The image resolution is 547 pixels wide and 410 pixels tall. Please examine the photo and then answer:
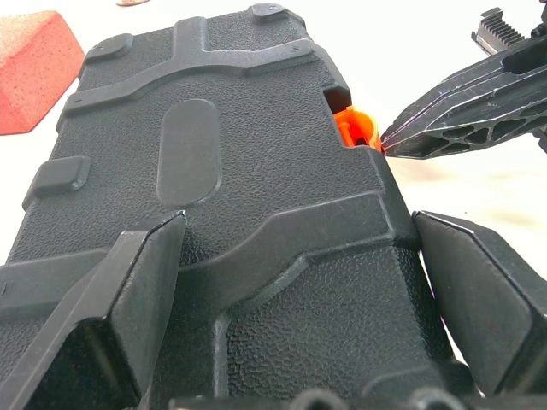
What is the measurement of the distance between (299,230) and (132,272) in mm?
47

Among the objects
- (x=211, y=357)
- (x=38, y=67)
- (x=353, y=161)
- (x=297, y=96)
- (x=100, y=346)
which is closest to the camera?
(x=100, y=346)

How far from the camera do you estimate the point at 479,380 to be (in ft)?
0.23

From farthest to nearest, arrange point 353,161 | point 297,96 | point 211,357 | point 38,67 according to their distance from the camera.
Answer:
point 38,67 → point 297,96 → point 353,161 → point 211,357

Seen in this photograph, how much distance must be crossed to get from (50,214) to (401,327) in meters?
0.12

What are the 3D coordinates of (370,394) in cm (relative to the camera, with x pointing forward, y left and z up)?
(6.9, -2.0, -3.9)

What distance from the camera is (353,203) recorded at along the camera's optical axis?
97mm

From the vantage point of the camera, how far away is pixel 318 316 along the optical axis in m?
0.09

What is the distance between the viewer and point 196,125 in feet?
0.43

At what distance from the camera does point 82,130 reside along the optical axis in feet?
0.46

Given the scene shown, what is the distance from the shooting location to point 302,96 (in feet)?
0.43

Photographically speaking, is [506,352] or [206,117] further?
[206,117]

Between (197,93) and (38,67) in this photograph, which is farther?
(38,67)

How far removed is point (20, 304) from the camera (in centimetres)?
9.5

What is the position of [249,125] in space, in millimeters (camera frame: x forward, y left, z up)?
(127, 9, 31)

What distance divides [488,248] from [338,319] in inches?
1.50

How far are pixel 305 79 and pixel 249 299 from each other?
92 mm

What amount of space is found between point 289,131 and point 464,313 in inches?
3.11

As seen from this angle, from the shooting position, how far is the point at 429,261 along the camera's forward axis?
8.8 cm

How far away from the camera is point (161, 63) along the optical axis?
15.8cm

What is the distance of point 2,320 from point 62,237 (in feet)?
0.09

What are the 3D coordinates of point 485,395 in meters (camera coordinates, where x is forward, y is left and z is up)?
(0.069, -0.044, -0.039)

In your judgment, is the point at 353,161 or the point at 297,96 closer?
the point at 353,161
